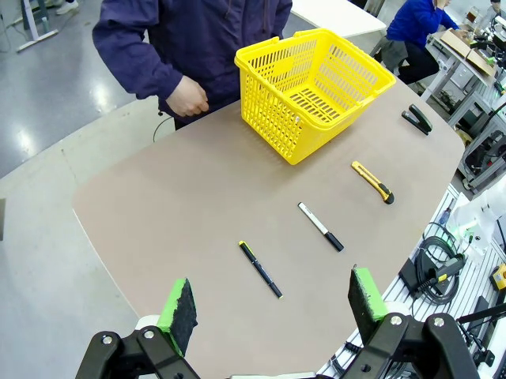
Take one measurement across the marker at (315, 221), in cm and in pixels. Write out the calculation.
Actual span: about 13.7 cm
Opposite edges: (299, 203), (341, 250)
Span in the image = sqrt((341 - 299)^2 + (250 - 203)^2) = 63 px
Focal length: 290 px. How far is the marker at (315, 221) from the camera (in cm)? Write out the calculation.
Depth = focal length * actual span / span in the image = 290 * 13.7 / 63 = 63.1 cm
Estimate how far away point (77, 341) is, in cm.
109.5
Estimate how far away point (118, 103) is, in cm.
181.7
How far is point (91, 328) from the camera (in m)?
1.14
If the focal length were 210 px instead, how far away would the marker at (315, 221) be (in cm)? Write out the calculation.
Depth = focal length * actual span / span in the image = 210 * 13.7 / 63 = 45.7 cm
